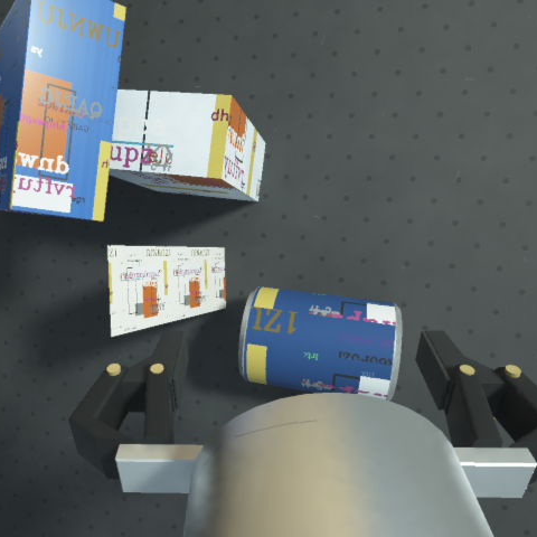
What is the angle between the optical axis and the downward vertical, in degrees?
9 deg
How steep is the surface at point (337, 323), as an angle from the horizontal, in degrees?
34 deg
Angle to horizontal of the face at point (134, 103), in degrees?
0 deg
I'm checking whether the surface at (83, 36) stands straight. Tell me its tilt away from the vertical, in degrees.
41 deg
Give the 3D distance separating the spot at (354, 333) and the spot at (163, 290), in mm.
133 mm
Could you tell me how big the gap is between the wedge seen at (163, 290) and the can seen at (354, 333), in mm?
30 mm
